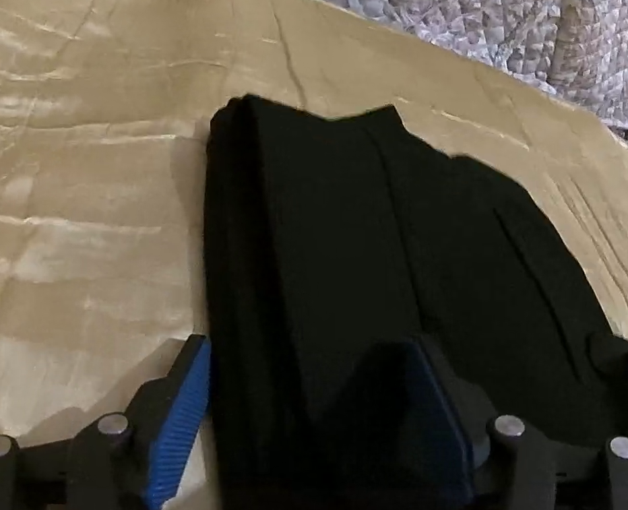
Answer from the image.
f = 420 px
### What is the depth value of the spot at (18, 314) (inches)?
I'd say 3.9 inches.

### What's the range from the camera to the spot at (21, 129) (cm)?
Its depth is about 14.2 centimetres.

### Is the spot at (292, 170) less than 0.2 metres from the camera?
Yes.

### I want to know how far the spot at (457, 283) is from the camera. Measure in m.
The spot at (457, 283) sits about 0.156 metres away.

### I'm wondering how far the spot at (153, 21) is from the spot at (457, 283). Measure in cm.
They're about 24.5 centimetres apart.

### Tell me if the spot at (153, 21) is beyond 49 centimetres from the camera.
No.

